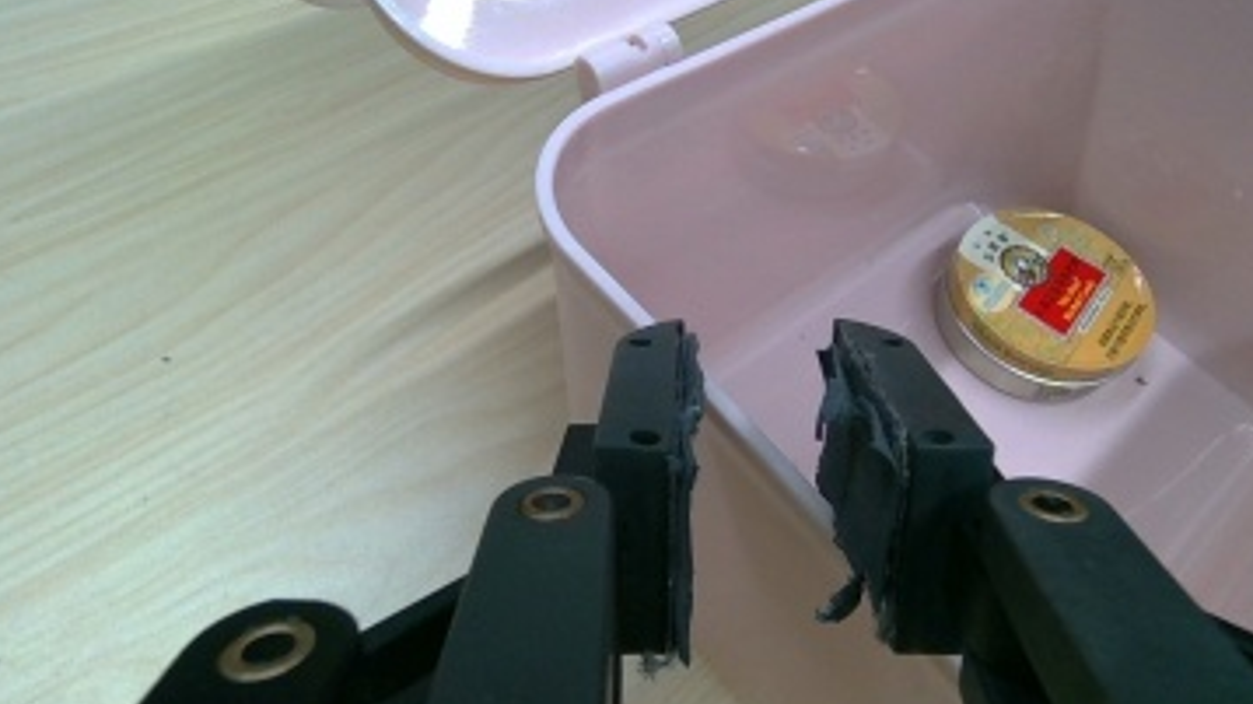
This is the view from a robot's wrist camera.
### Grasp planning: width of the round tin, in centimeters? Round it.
7 centimetres

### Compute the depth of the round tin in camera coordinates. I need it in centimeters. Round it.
25 centimetres

